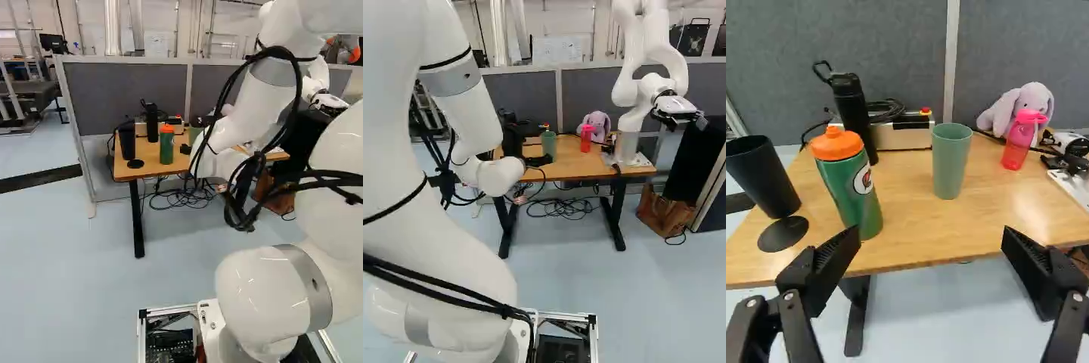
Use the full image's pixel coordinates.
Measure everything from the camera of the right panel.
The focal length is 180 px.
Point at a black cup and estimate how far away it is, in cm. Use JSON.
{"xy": [758, 175], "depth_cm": 33.6}
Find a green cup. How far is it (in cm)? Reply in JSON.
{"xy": [952, 160], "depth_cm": 38.8}
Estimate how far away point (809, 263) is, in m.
0.116
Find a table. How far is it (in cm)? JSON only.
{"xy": [985, 220], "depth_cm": 41.7}
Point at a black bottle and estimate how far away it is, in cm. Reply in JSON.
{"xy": [853, 113], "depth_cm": 48.1}
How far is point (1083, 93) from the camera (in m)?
0.842
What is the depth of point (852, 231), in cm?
16.4
